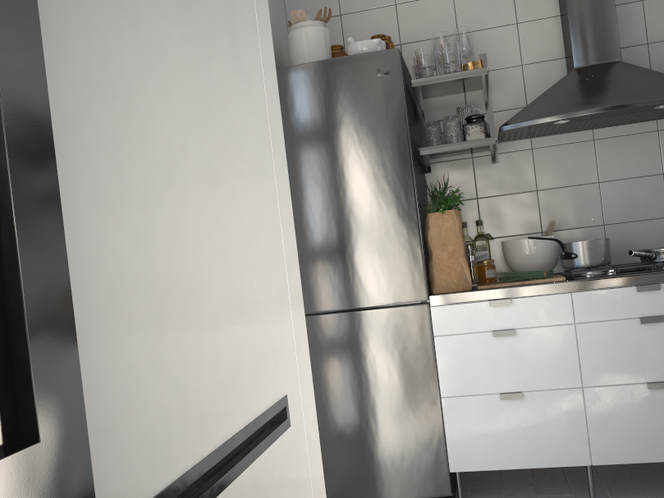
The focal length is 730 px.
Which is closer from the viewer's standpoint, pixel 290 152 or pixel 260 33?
pixel 260 33

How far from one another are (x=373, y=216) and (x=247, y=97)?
1848 millimetres

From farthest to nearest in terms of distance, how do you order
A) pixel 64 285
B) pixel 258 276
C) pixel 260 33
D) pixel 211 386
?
pixel 260 33, pixel 258 276, pixel 211 386, pixel 64 285

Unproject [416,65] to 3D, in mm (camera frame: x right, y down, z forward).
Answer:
(367, -800, 3192)

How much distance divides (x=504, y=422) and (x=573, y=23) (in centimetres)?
169

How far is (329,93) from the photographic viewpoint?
112 inches

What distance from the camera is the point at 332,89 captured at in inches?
112

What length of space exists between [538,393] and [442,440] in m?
0.40

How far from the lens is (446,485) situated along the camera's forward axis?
2.79m

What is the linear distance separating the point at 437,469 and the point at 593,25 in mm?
1932

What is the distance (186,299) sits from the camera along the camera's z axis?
0.71 meters

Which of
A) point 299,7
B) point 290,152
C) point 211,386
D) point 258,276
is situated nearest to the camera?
point 211,386

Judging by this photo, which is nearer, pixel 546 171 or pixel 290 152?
pixel 290 152

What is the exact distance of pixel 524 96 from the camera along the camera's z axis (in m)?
3.36

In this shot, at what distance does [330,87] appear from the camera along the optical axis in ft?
9.35

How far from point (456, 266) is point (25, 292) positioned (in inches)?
98.9

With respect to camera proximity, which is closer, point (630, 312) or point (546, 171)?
point (630, 312)

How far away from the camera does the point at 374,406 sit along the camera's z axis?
2824 millimetres

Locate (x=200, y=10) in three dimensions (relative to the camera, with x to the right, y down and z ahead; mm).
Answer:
(-154, -281, 856)

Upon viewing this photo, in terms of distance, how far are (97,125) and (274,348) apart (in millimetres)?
478

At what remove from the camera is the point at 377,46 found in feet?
9.67

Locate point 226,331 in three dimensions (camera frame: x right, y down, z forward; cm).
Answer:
(-12, 9, 81)

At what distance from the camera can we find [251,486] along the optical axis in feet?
2.72
